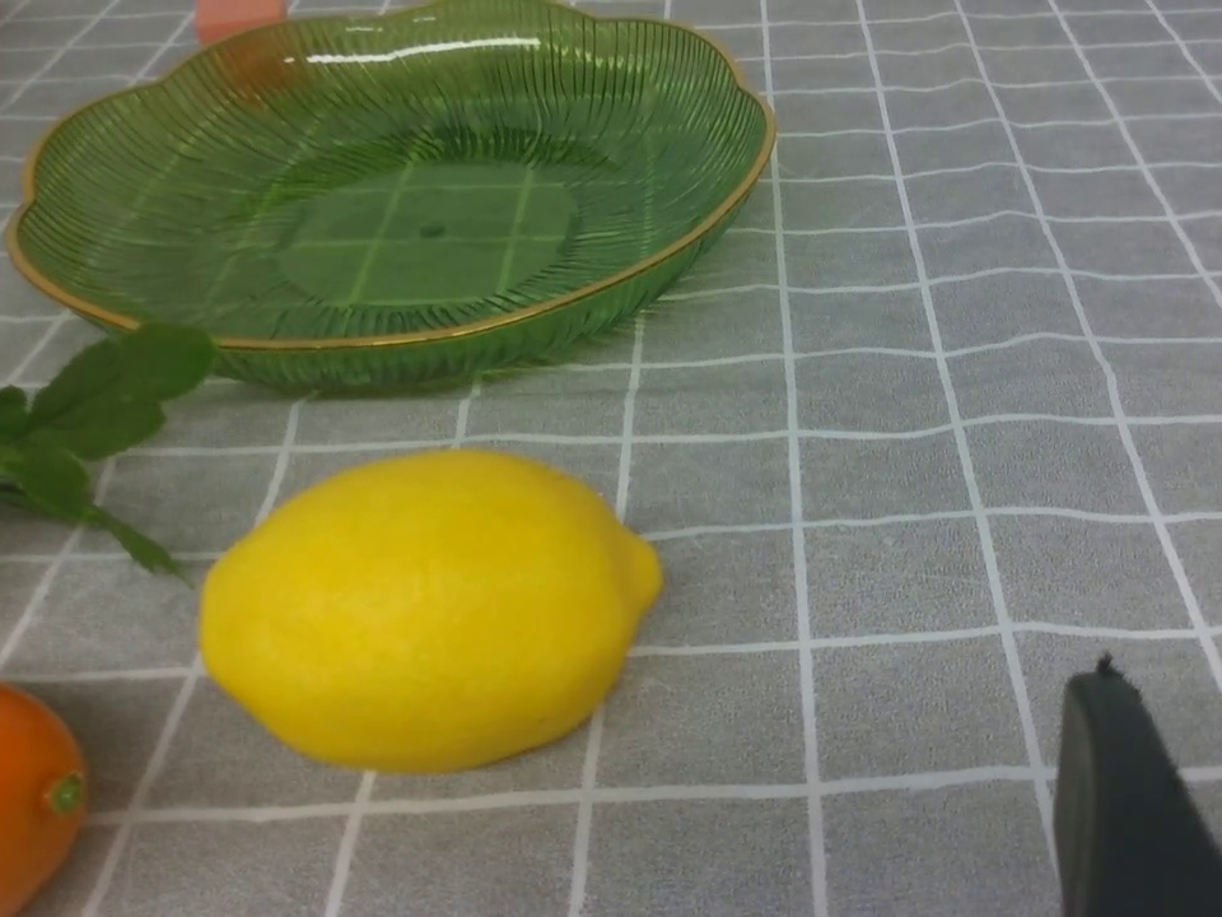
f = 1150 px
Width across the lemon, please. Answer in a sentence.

I'd put it at 90 mm.

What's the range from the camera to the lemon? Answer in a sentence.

The depth is 216 mm.

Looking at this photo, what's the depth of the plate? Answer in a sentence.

Its depth is about 439 mm.

